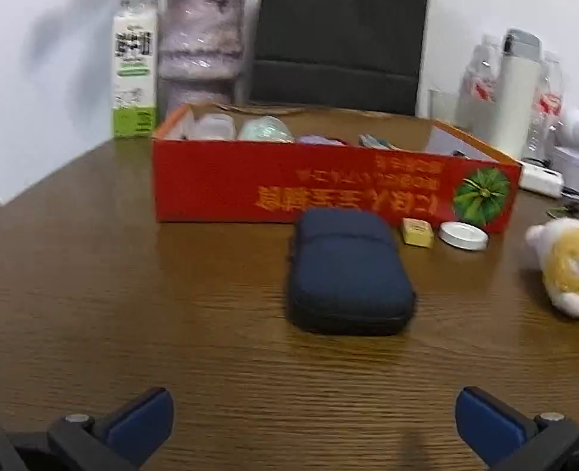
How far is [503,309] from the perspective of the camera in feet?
0.884

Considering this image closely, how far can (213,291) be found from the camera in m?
0.270

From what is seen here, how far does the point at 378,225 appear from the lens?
1.001ft

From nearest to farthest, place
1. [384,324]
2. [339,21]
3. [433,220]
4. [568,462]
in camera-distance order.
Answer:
[568,462], [384,324], [433,220], [339,21]

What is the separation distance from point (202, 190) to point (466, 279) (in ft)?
0.705

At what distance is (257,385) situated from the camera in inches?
7.76

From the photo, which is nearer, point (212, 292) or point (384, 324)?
point (384, 324)

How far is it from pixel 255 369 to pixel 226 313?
50 millimetres

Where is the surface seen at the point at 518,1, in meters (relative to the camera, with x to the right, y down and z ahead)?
(0.401, -0.438, 0.650)

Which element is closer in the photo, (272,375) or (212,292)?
(272,375)

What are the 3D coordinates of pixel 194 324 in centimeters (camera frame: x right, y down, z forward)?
(-5.2, 4.8, 23.8)

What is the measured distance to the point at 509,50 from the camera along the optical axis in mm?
570

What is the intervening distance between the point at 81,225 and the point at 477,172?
34.6 cm

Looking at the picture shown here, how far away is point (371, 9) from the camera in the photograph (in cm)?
59.3

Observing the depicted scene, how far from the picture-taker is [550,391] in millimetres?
196

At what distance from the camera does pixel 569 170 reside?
1.836 ft

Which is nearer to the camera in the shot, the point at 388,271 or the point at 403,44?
the point at 388,271

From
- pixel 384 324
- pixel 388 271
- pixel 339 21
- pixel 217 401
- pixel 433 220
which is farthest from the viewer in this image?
pixel 339 21

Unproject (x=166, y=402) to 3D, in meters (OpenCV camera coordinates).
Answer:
(-0.040, 0.052, 0.131)

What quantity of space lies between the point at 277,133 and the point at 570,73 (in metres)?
0.619

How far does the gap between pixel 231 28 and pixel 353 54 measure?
0.612ft

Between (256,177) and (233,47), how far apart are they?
14.80 inches

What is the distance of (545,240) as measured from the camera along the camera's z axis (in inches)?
11.15
